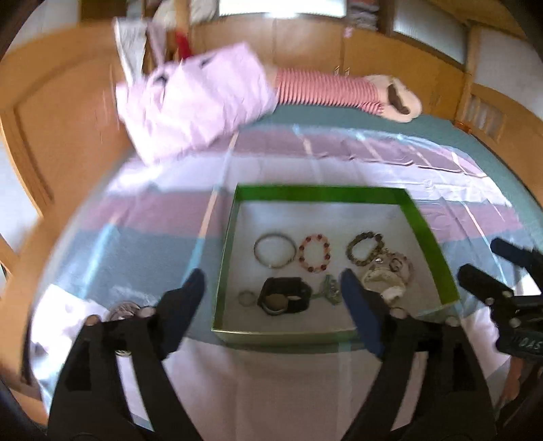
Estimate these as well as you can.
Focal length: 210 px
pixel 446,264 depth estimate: 0.194m
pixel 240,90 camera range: 0.593m
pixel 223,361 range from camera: 0.192m
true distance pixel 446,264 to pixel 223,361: 0.300m
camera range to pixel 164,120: 0.481m
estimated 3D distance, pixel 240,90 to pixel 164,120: 0.269m
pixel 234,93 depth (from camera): 0.578m
